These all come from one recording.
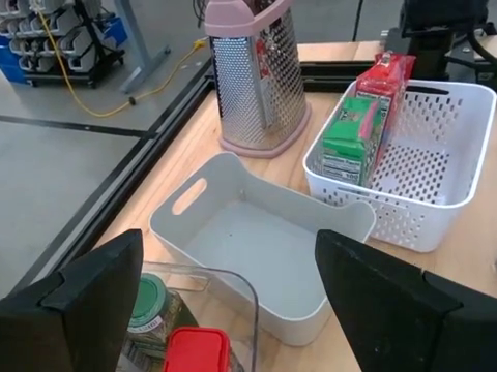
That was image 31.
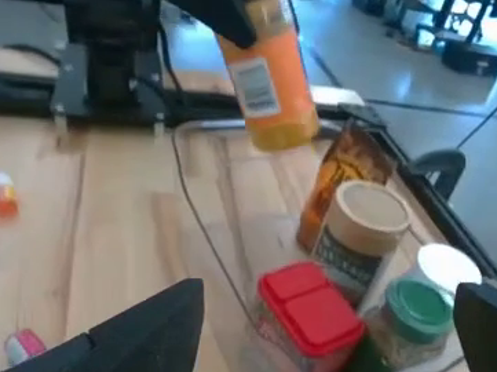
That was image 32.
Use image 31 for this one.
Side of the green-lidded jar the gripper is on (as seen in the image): right
